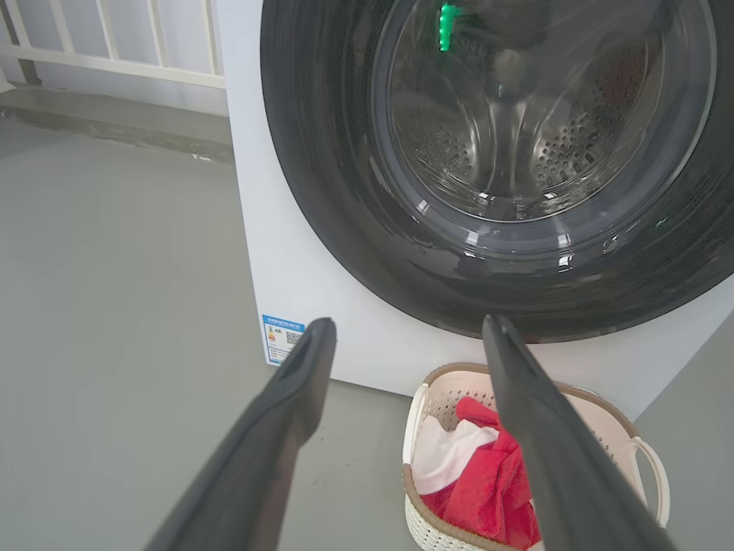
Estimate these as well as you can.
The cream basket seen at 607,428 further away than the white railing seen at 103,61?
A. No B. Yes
A
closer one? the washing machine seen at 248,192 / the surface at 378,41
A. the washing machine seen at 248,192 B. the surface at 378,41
B
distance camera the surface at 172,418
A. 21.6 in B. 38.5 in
A
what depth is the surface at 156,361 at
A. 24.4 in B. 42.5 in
A
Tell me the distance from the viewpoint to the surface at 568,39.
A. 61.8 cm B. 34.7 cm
B
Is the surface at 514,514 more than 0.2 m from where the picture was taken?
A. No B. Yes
B
